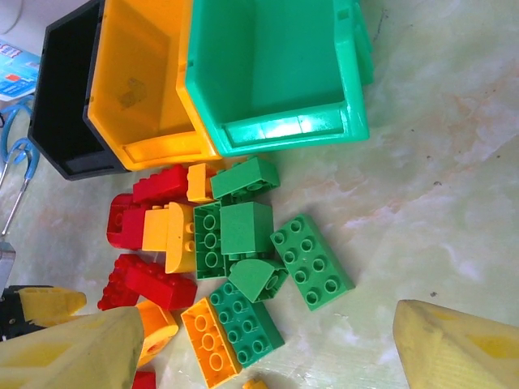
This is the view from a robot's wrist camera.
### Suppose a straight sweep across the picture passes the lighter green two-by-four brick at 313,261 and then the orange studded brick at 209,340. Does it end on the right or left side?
Left

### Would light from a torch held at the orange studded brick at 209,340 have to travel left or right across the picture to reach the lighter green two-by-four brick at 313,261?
Right

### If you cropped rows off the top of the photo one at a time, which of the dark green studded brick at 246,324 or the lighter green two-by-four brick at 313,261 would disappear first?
The lighter green two-by-four brick

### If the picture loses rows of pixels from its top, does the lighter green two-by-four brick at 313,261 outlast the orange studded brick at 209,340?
No

